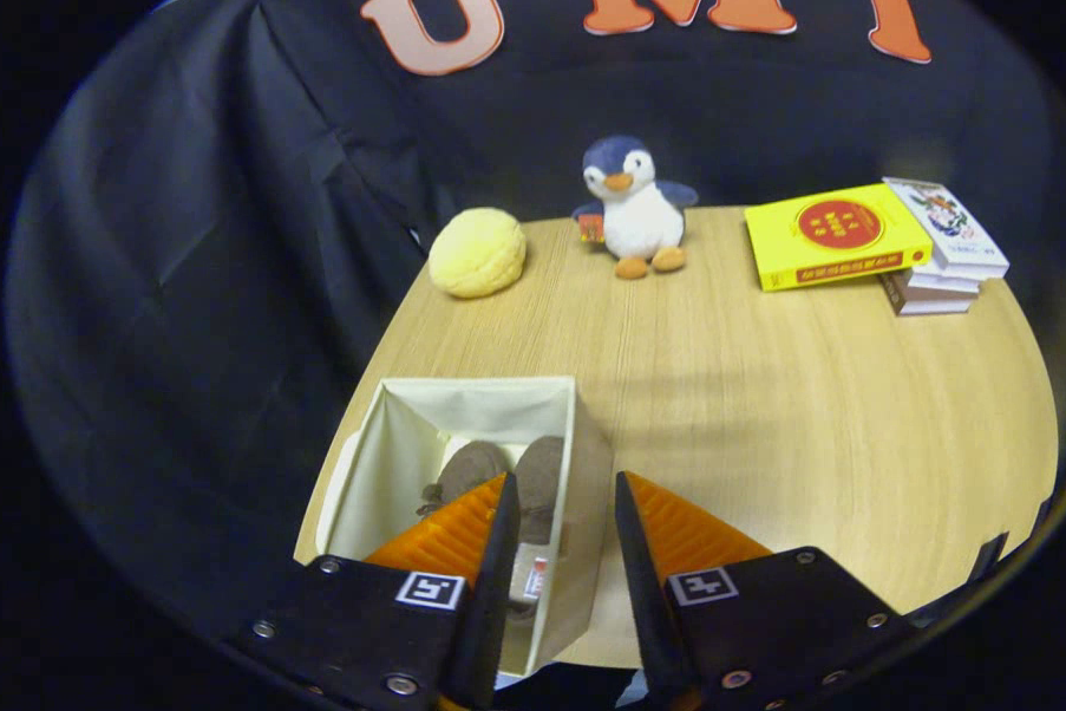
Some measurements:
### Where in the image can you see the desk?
<763, 413>

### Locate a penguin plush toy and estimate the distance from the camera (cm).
<635, 206>, 53.4 cm

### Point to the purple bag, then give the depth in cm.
I can't find the purple bag in this picture.

